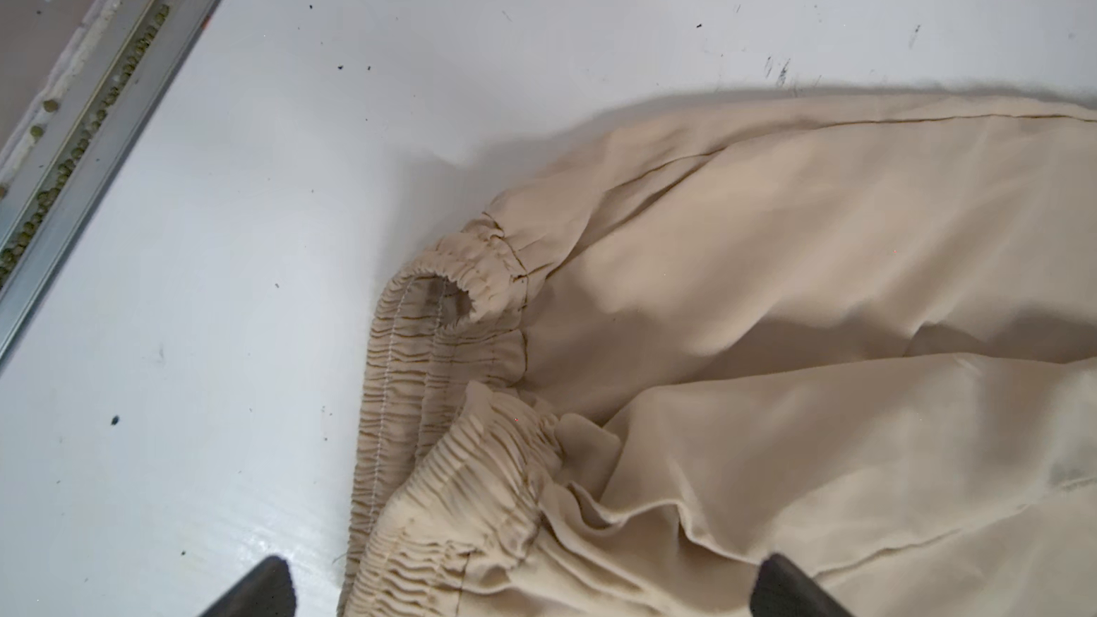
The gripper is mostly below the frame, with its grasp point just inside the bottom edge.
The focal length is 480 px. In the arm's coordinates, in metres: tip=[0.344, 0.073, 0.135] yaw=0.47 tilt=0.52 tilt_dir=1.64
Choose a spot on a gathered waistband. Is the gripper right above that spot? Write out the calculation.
Gathered waistband: pixel (455, 518)
Going straight down, the gripper lands at: (479, 487)
Offset right in the image ≈ -0.007 m
Offset up in the image ≈ -0.010 m
Image right, in the arm's axes = (cos(yaw), sin(yaw)) = (cos(0.47), sin(0.47)) = (0.892, 0.453)
Image up, in the arm's axes = (-sin(yaw), cos(yaw)) = (-0.453, 0.892)
Move = offset right × image right + offset up × image up = -0.007 × (0.892, 0.453) + (-0.010) × (-0.453, 0.892) = (-0.002, -0.012) m
Target = tip + move = (0.344, 0.073) + (-0.002, -0.012) = (0.342, 0.061) m
Length of the move = √((-0.002)² + (-0.012)²) = 0.012 m
Lined up (within 0.02 m)? 0.012 < 0.02, so yes
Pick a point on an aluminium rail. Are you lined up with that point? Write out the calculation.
Aluminium rail: pixel (28, 201)
Going straight down, the gripper lands at: (479, 487)
Offset right in the image ≈ -0.193 m
Offset up in the image ≈ 0.097 m
Image right, in the arm's axes = (cos(yaw), sin(yaw)) = (cos(0.47), sin(0.47)) = (0.892, 0.453)
Image up, in the arm's axes = (-sin(yaw), cos(yaw)) = (-0.453, 0.892)
Move = offset right × image right + offset up × image up = -0.193 × (0.892, 0.453) + 0.097 × (-0.453, 0.892) = (-0.216, -0.001) m
Target = tip + move = (0.344, 0.073) + (-0.216, -0.001) = (0.128, 0.072) m
Length of the move = √((-0.216)² + (-0.001)²) = 0.216 m
Lined up (within 0.02 m)? 0.216 ≥ 0.02, so no
